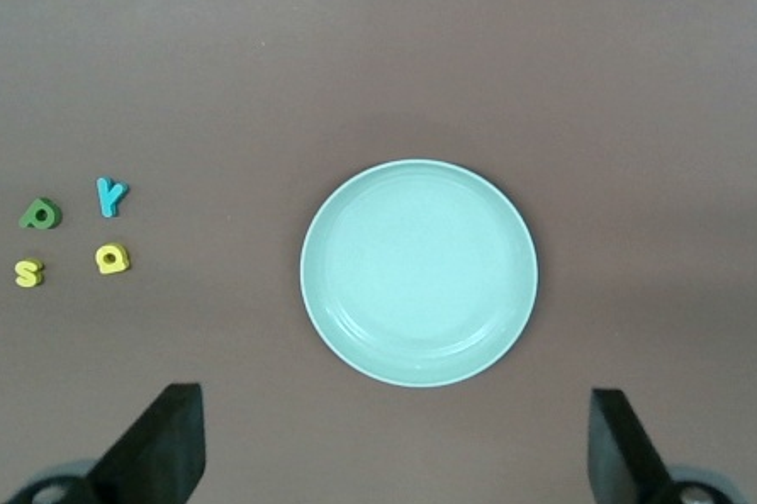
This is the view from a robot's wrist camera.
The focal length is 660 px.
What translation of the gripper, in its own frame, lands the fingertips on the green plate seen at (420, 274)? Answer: left: 0.7 cm, down: 8.1 cm, forward: 39.6 cm
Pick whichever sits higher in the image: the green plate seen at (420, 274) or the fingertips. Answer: the green plate seen at (420, 274)
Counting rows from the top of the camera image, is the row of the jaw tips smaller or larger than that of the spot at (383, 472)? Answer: smaller
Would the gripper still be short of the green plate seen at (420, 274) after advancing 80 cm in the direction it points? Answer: no
